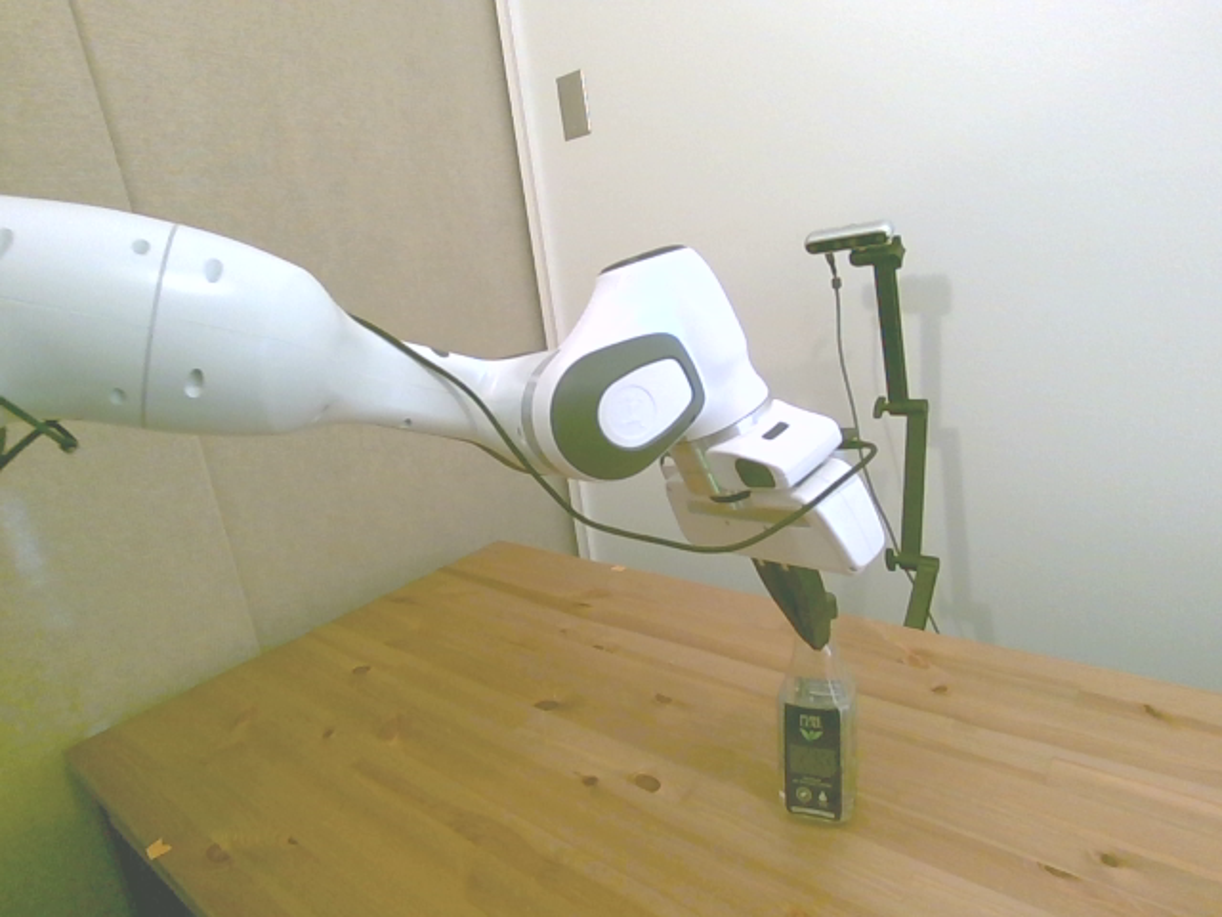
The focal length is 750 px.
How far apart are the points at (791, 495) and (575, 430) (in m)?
0.156
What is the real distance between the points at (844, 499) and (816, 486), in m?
0.022
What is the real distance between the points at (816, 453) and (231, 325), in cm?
35.5
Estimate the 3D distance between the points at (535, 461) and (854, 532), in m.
0.227
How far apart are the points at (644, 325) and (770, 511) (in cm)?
17.2
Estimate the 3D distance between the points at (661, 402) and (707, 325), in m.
0.070
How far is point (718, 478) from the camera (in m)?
0.546
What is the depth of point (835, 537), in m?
0.509
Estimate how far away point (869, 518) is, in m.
0.514
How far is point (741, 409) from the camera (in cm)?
53.1
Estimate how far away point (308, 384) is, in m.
0.408
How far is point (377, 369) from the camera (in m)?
0.508
